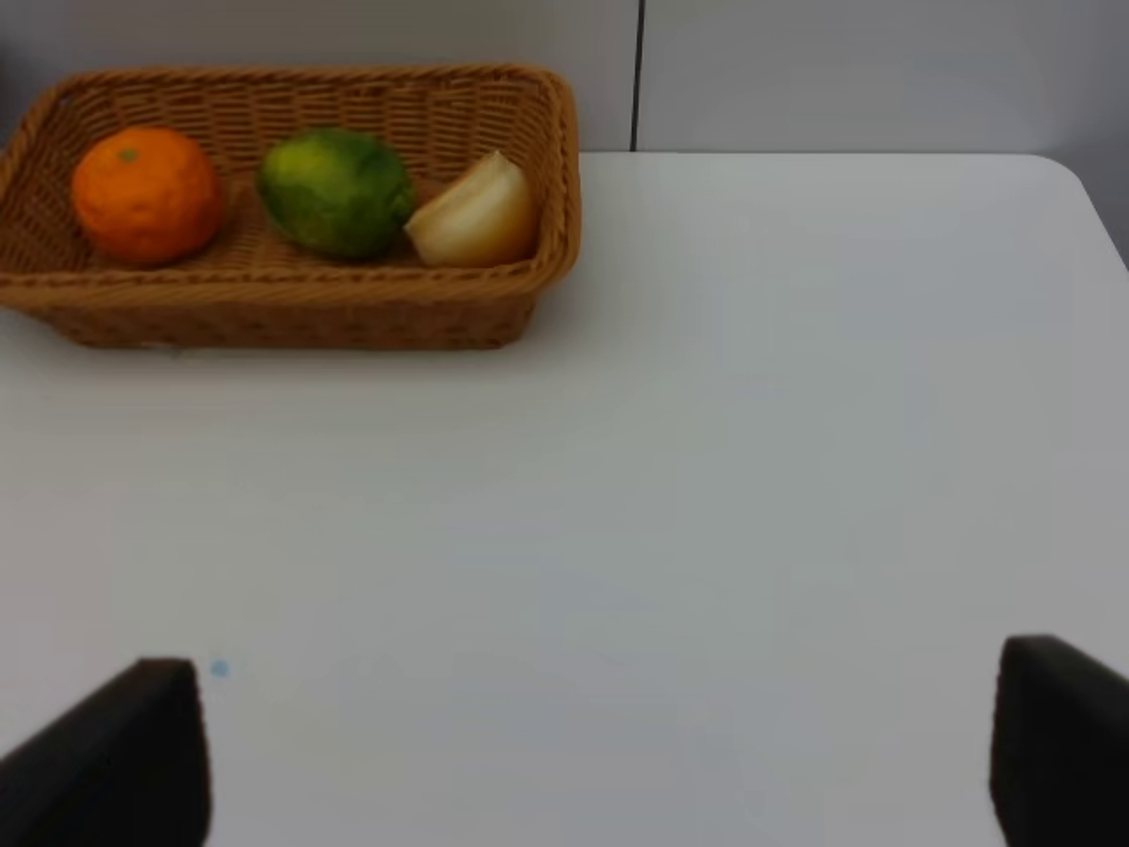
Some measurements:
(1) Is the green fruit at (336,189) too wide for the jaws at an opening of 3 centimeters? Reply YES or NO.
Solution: YES
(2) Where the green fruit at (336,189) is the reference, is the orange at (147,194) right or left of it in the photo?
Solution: Left
